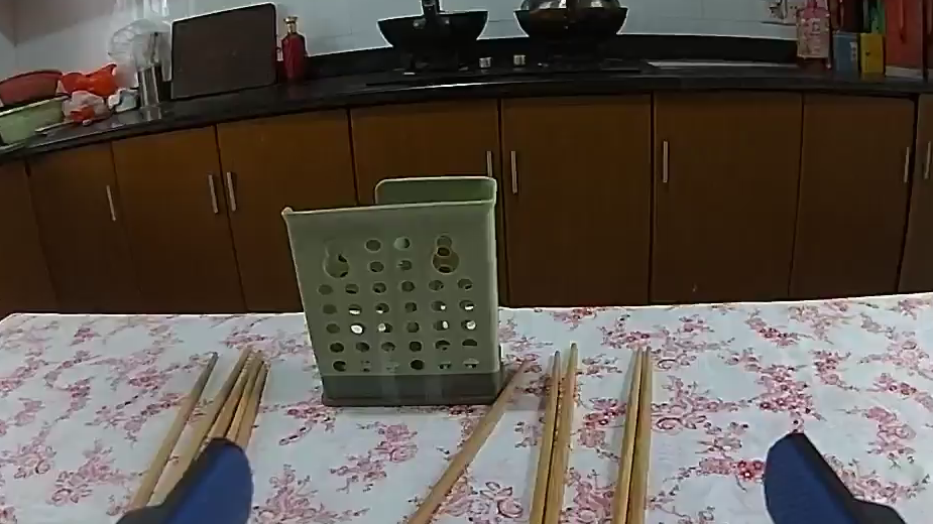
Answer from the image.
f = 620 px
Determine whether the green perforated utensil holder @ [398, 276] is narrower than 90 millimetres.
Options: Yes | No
No
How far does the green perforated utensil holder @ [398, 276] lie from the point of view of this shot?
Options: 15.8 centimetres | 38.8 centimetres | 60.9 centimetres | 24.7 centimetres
38.8 centimetres
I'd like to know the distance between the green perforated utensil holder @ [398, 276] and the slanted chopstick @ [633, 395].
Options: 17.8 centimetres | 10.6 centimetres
17.8 centimetres
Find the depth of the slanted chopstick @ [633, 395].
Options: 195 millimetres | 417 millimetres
417 millimetres
